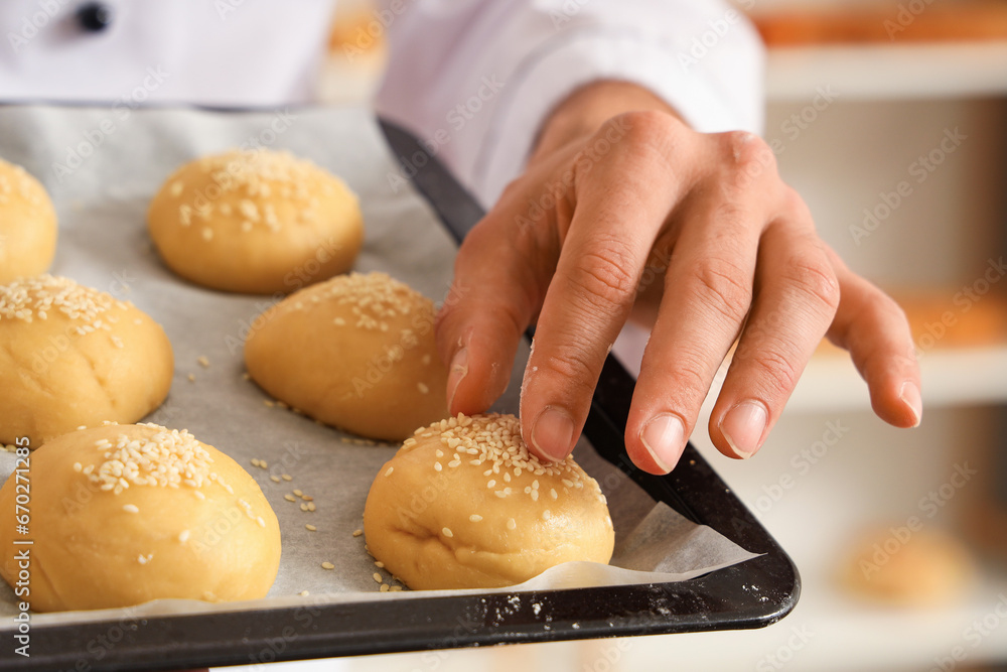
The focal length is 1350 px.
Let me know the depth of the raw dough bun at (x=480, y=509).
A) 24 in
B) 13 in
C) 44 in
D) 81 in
B)

